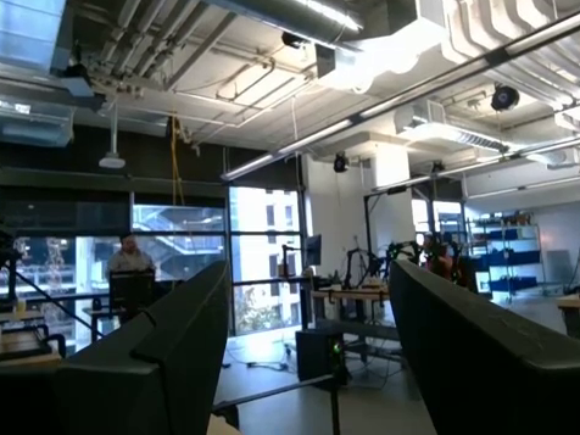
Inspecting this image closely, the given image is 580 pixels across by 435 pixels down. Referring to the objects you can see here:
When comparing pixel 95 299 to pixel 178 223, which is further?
pixel 178 223

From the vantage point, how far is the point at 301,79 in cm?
348.9

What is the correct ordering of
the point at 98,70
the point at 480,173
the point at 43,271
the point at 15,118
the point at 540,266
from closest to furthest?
the point at 98,70 < the point at 15,118 < the point at 43,271 < the point at 540,266 < the point at 480,173

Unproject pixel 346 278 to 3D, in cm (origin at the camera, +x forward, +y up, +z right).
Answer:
(400.4, -61.0, 56.5)

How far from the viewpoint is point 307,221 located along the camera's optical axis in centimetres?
481.1

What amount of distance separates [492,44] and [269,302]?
3367 mm

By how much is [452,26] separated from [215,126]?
2462mm

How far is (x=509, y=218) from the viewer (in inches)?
177.05

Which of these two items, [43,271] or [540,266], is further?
[540,266]

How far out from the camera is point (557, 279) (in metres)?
4.21

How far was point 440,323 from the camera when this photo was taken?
0.260ft

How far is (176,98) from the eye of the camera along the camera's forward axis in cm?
361.7

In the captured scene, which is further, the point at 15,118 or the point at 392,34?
the point at 15,118

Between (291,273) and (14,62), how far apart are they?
3310mm

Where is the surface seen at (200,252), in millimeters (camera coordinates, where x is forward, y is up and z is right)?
(4502, -401, -1020)

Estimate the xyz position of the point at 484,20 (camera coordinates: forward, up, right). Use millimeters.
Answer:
(2475, 1231, 1211)

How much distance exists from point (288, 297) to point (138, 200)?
2029mm

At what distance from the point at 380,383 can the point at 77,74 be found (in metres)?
3.32

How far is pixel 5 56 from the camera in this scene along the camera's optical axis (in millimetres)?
2448

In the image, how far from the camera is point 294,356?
3.98 meters

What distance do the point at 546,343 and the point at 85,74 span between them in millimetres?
3283

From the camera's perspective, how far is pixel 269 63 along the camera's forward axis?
127.21 inches

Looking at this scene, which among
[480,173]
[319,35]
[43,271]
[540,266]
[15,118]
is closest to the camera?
[319,35]
